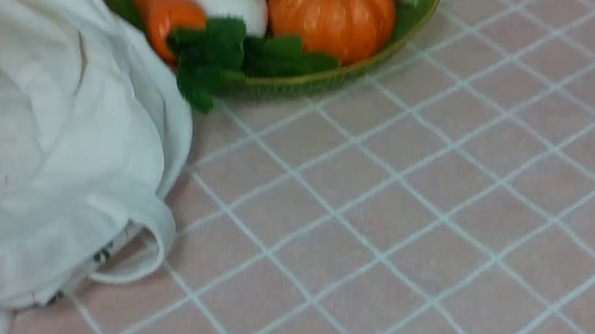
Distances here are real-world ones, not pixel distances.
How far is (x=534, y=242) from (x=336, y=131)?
0.14 meters

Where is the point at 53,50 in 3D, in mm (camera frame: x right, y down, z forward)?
(-141, -67, 459)

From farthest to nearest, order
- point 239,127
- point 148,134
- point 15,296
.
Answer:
point 239,127 → point 148,134 → point 15,296

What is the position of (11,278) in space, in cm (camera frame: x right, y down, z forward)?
(-12.3, 4.8, 33.9)

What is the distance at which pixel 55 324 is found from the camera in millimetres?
379

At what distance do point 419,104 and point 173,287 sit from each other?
0.666ft

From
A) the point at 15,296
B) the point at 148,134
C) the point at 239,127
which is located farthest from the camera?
the point at 239,127

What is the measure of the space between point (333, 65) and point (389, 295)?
161mm

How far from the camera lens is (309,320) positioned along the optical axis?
0.38 metres

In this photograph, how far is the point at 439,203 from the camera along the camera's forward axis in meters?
0.44

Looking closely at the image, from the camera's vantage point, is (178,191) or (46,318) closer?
(46,318)

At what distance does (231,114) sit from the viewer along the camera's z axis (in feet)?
1.60

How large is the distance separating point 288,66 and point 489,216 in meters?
0.15

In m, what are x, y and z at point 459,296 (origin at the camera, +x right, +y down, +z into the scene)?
(0.083, 0.067, 0.396)

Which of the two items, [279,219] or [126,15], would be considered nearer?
[279,219]

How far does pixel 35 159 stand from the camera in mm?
450

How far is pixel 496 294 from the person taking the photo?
15.66 inches

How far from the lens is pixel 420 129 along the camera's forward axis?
1.589 ft

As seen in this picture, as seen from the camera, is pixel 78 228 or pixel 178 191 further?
pixel 178 191

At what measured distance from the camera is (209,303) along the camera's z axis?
1.277 ft

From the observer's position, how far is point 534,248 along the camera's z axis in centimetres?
41.9

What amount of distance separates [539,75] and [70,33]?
0.986 feet

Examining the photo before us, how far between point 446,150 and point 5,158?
0.843 ft
